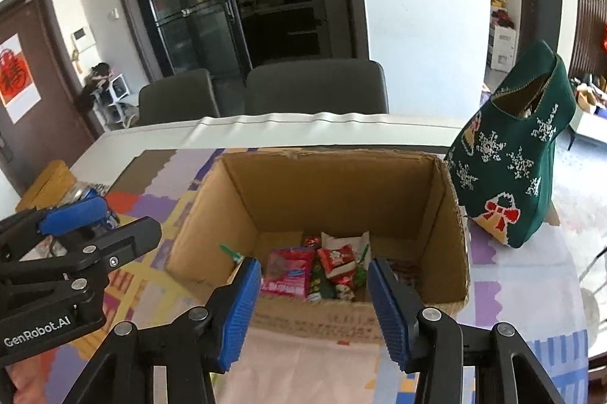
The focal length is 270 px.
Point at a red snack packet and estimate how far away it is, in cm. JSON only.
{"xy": [287, 275], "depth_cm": 27.3}
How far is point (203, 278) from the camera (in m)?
0.240
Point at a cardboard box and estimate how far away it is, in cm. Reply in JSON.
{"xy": [258, 200], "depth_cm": 32.2}
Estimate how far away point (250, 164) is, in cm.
27.8
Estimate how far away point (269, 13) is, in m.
2.739
